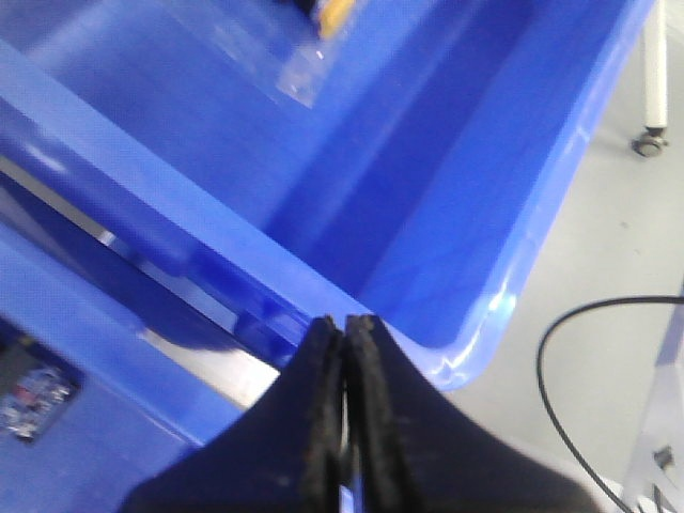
the point at 418,169 or the point at 625,211 nearer to camera Answer: The point at 418,169.
Order the point at 636,174 and the point at 357,242 by distance to the camera: which is closest? Answer: The point at 357,242.
When you look at this photo, can you tell me which of the two, the point at 3,125 or the point at 639,154, is positioned farther away from the camera that took it? Answer: The point at 639,154.
Quick one: depth of the point at 207,184? Answer: Approx. 334 millimeters.
Using depth, how far is the point at 207,184 from the point at 625,211? Answer: Approx. 1541 millimeters.
